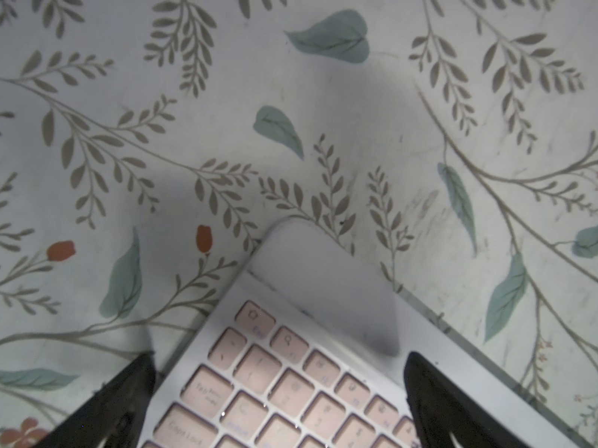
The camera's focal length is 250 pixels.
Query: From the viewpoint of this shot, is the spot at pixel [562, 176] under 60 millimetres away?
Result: no
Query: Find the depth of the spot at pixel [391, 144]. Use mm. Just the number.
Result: 106
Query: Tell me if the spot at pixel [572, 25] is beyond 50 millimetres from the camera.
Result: yes
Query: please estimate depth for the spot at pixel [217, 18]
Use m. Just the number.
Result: 0.088
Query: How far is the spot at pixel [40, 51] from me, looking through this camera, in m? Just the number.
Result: 0.077
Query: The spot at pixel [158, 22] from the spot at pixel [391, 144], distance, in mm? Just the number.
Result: 97
